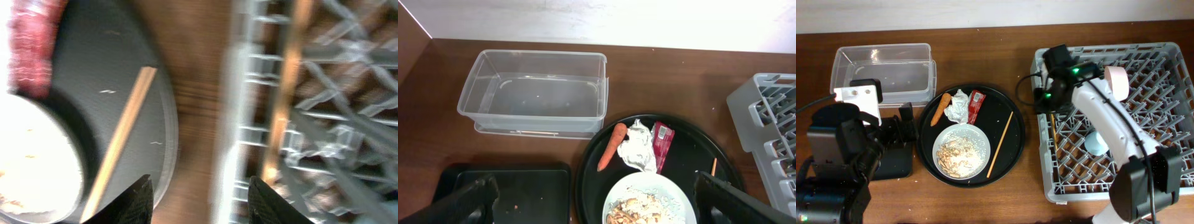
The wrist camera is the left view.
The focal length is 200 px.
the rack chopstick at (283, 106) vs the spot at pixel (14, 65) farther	the spot at pixel (14, 65)
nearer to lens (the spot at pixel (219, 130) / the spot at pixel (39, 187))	the spot at pixel (219, 130)
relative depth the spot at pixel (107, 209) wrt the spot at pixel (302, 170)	-145 millimeters
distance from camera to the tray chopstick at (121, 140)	245 millimeters
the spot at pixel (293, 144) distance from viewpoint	198 millimeters
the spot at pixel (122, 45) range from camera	215 millimeters
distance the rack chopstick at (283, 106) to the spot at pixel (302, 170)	73 millimeters
